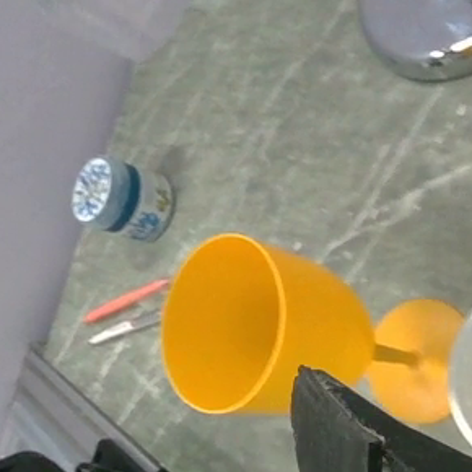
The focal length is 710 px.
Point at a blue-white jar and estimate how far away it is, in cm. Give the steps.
Position in the image: (121, 194)
Endpoints: (74, 183), (172, 216)
Size in the image = √((172 - 74)² + (216 - 183)²) = 103 px
Physical size ≈ 9.3 cm
Distance from the camera = focal length · physical size / size in the image = 710 · 9.3 / 103 = 64.1 cm
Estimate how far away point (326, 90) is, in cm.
52.3
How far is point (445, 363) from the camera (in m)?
0.407
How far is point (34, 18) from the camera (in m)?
0.701
